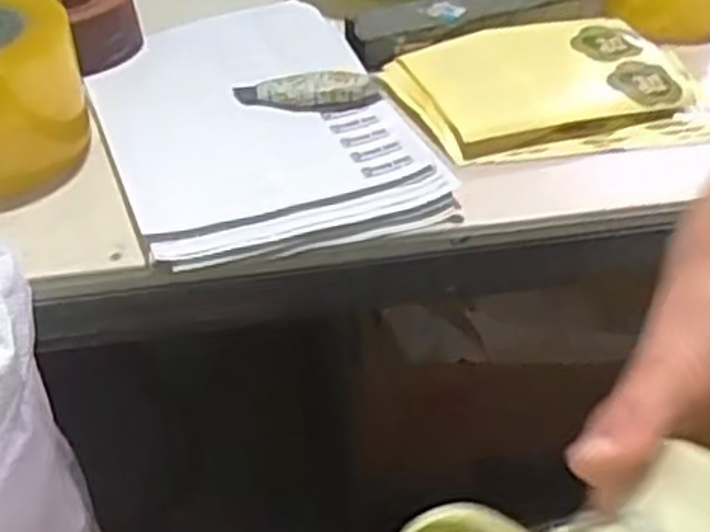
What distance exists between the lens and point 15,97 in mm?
623

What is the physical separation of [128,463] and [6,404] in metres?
0.58

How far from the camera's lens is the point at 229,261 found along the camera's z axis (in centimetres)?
57.2

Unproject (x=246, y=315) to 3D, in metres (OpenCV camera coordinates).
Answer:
(-0.075, 0.034, 0.622)

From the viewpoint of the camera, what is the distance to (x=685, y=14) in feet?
2.58

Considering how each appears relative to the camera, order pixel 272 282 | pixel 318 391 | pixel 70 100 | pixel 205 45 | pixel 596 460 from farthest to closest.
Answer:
pixel 318 391, pixel 205 45, pixel 70 100, pixel 272 282, pixel 596 460

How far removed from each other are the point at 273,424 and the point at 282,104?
1.219 feet

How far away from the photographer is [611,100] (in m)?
0.69

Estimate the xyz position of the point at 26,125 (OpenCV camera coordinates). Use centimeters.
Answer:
(-23.5, -10.0, 63.5)

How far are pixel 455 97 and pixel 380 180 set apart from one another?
4.47 inches

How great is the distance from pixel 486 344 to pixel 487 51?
1.130 ft

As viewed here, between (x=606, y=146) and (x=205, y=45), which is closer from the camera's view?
(x=606, y=146)

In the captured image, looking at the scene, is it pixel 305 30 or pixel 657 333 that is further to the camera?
pixel 305 30

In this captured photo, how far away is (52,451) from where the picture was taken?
1.534 ft

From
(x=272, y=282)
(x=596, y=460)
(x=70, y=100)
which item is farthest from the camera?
(x=70, y=100)

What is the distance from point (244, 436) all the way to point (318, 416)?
0.08m

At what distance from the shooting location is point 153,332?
2.009 ft

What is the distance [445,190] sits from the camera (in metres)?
0.61

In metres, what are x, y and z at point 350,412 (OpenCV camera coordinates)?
(-0.005, 0.147, 0.916)

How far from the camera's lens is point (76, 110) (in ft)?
2.22

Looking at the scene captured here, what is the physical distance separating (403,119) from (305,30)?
0.620 ft

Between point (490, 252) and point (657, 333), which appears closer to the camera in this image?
point (657, 333)

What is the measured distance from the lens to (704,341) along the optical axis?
334 millimetres
